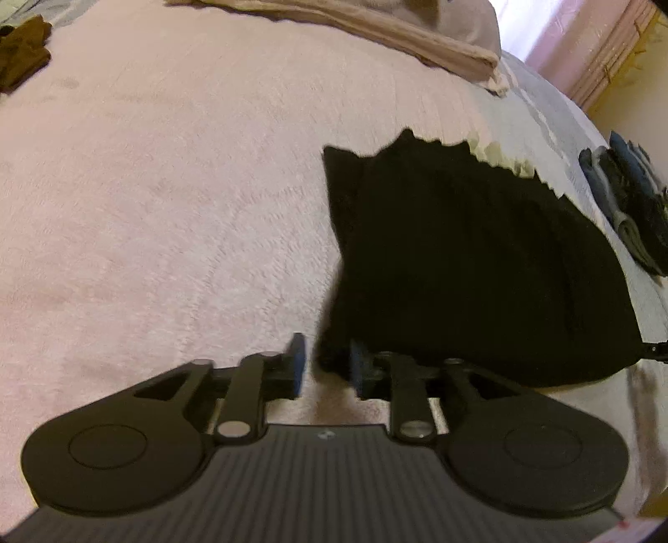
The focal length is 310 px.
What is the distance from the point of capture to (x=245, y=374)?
3.48 inches

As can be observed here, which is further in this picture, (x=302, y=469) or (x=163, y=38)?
(x=163, y=38)

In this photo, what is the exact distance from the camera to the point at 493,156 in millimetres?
347

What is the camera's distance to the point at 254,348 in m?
0.174

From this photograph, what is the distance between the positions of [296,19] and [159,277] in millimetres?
559

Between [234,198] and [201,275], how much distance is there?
68 millimetres

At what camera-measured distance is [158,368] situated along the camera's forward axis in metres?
0.151

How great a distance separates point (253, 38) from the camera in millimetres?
366

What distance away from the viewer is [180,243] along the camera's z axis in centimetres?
19.2

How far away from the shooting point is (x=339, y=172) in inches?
9.94

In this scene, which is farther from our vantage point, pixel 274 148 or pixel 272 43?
pixel 272 43

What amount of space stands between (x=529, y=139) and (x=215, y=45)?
0.550 m

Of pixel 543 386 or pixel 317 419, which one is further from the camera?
pixel 543 386

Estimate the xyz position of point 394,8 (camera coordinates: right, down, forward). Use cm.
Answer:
(12.7, -50.8, 42.9)

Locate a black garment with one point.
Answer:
(459, 259)

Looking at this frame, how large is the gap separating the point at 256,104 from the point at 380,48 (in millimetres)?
340

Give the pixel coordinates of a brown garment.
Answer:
[21,50]

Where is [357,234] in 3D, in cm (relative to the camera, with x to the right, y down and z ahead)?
(1.9, -2.4, 20.8)

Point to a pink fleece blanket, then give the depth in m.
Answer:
[166,188], 0.209 m

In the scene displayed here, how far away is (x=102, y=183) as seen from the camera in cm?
19.4
